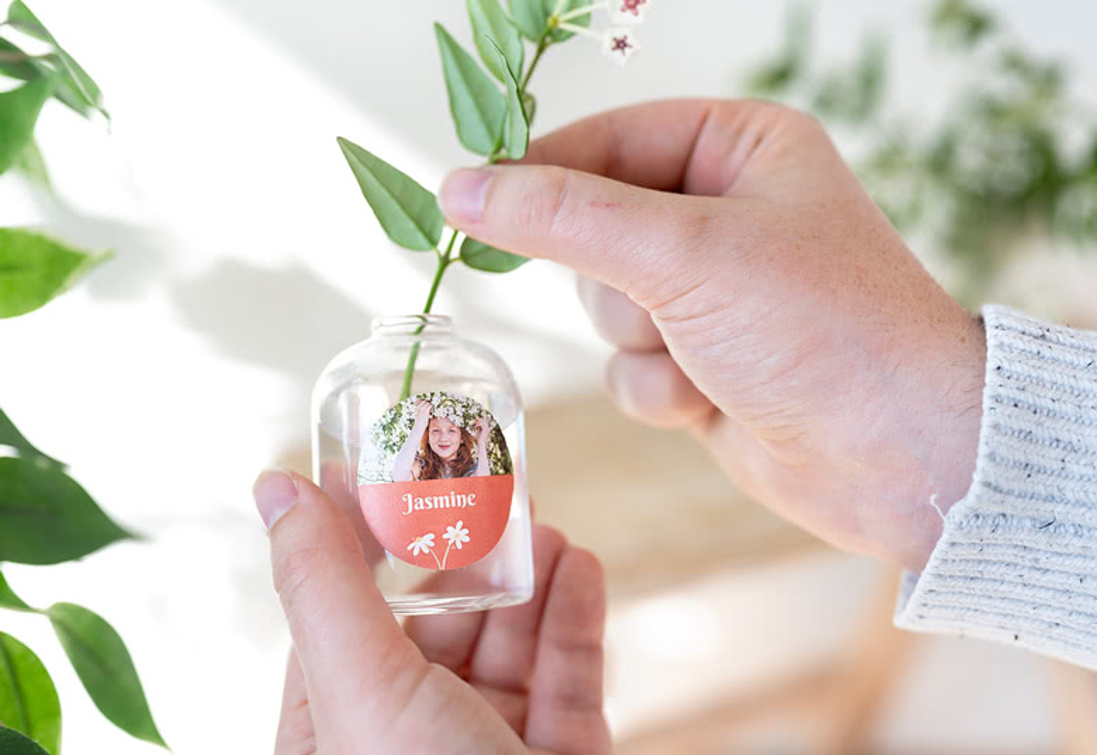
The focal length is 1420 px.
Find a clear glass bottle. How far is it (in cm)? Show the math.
Position in the image: (428, 470)
Edges: (380, 318), (473, 608)
Size in pixels = sqrt((473 - 380)^2 + (608 - 318)^2) = 305 px
Physical size ≈ 7.0 cm
Distance = focal length * physical size / size in pixels = 1420 * 7.0 / 305 = 32.6 cm
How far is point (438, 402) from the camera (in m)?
0.318
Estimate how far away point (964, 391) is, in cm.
33.9
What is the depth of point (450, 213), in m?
0.323
